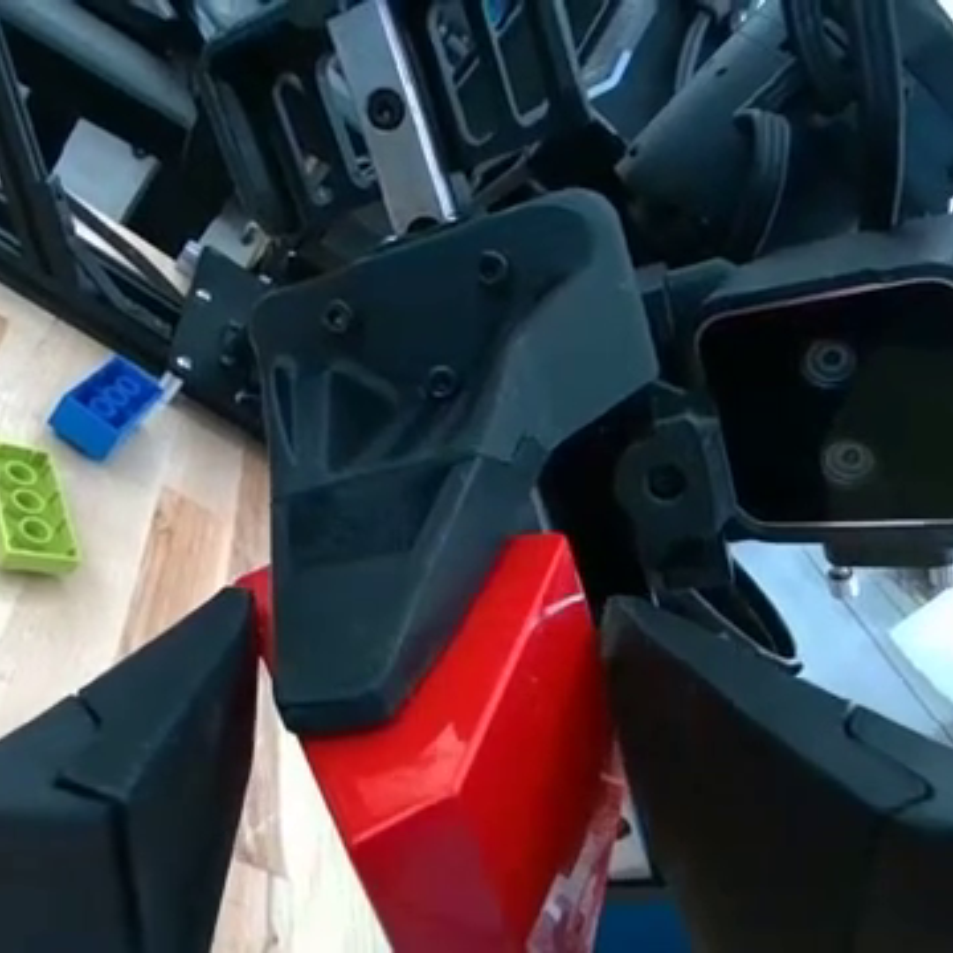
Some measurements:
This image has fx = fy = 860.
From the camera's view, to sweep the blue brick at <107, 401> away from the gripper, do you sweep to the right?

No

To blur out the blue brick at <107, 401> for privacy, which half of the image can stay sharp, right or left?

Right

